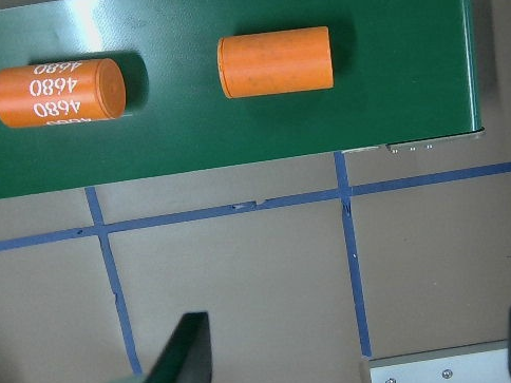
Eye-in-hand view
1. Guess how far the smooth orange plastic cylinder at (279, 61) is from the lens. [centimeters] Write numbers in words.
thirty-five centimetres
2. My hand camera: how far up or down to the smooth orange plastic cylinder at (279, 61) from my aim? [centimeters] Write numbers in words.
up by nine centimetres
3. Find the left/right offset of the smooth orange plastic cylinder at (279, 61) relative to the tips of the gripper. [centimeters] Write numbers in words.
left by four centimetres
